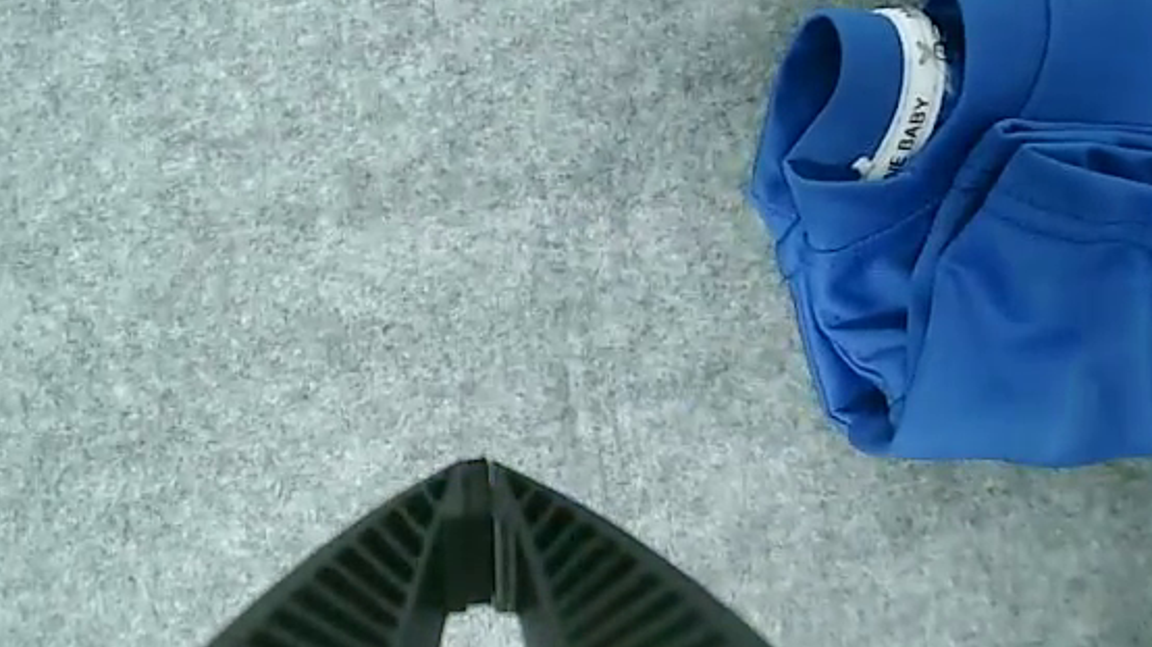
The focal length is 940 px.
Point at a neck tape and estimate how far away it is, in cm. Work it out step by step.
Pixel: (911, 86)
Opposite edges: (895, 171), (917, 10)
Size in the image = sqrt((917 - 895)**2 + (171 - 10)**2) = 162 px
Actual size ~ 3.9 cm
Distance = focal length * actual size / size in the image = 940 * 3.9 / 162 = 22.6 cm
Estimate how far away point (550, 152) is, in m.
0.258
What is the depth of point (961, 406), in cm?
22.8
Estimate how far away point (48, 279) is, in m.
0.286
